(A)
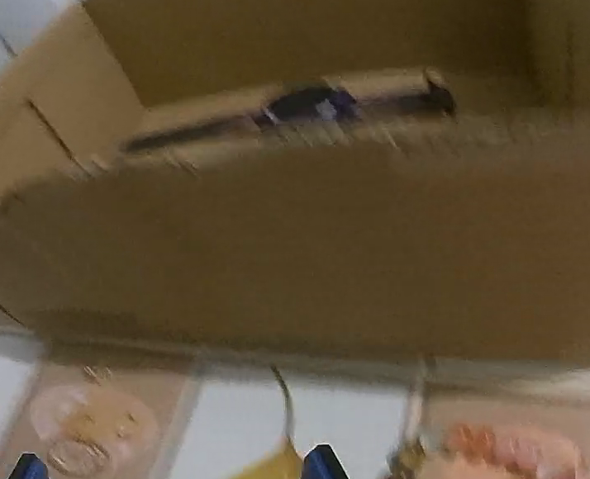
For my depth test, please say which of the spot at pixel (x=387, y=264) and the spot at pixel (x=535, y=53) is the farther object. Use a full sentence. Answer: Comparing the spot at pixel (x=535, y=53) and the spot at pixel (x=387, y=264), the more distant object is the spot at pixel (x=535, y=53).
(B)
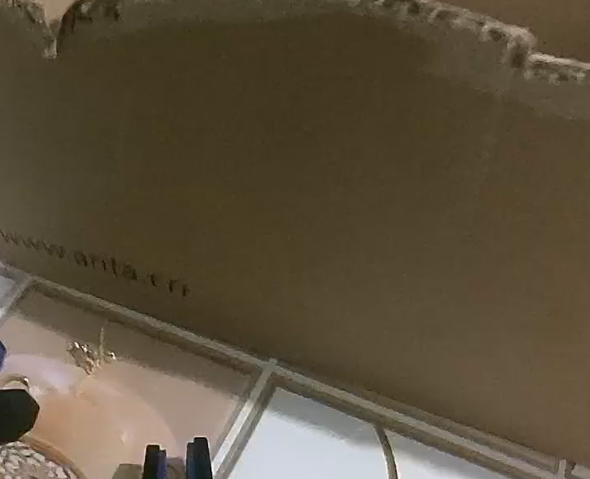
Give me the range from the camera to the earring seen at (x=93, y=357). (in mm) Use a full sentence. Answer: Relative to the camera, the earring seen at (x=93, y=357) sits at a depth of 148 mm.
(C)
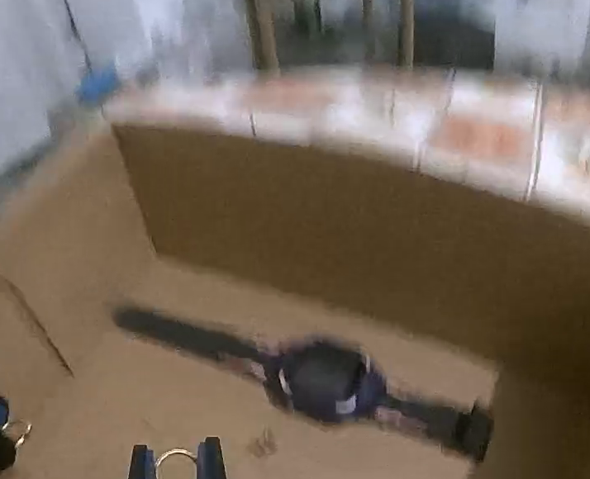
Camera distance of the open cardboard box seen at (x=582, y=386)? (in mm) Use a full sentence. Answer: The open cardboard box seen at (x=582, y=386) has a depth from the camera of 237 mm.
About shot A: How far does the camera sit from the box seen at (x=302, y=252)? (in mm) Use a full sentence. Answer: The distance between the lens and the box seen at (x=302, y=252) is 157 mm.
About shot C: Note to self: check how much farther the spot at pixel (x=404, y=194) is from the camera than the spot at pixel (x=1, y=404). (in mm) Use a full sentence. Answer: The depth of the spot at pixel (x=404, y=194) exceeds that of the spot at pixel (x=1, y=404) by 101 mm.
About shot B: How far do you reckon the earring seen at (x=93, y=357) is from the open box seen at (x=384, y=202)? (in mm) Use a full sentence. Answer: Taking depth into account, the earring seen at (x=93, y=357) and the open box seen at (x=384, y=202) are 106 mm apart.
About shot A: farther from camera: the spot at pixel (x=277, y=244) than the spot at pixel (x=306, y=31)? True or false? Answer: false
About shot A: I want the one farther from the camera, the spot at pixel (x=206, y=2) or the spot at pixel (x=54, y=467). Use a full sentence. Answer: Between the spot at pixel (x=54, y=467) and the spot at pixel (x=206, y=2), the one that lies farther from the camera is the spot at pixel (x=206, y=2).
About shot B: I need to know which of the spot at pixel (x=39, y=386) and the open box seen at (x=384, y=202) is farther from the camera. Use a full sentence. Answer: Depth comparison of the spot at pixel (x=39, y=386) and the open box seen at (x=384, y=202): the farther is the spot at pixel (x=39, y=386).
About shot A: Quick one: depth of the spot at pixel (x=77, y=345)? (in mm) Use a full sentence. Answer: The photo places the spot at pixel (x=77, y=345) at a depth of 247 mm.
